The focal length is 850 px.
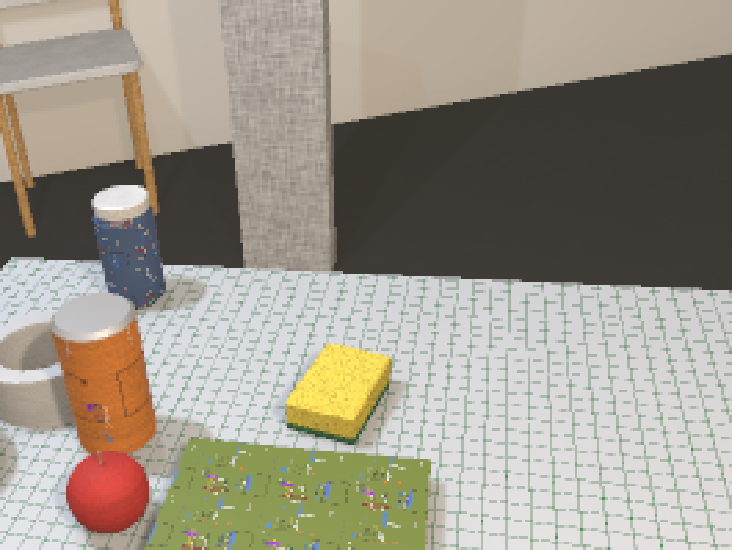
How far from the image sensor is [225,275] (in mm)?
910

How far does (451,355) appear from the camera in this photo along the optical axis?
781 mm

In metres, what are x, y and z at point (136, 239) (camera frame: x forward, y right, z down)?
(0.810, -0.222, -0.036)

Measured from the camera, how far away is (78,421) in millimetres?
642

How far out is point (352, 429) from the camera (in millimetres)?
665

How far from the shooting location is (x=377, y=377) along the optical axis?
0.71 metres

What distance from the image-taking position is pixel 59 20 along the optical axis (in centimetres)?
263.2

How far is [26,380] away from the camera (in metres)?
0.67

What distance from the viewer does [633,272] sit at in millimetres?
2196

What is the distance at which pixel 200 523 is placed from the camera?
1.870 feet
